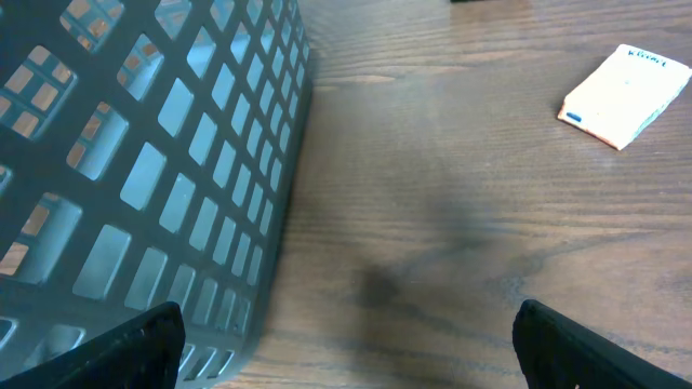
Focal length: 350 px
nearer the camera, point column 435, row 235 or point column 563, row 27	point column 435, row 235
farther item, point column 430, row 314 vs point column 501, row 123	point column 501, row 123
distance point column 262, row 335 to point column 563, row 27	38.7 cm
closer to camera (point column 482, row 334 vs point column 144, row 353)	point column 144, row 353
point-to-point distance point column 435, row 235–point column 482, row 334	7.5 cm
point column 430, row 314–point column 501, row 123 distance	17.1 cm
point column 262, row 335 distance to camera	25.8 cm
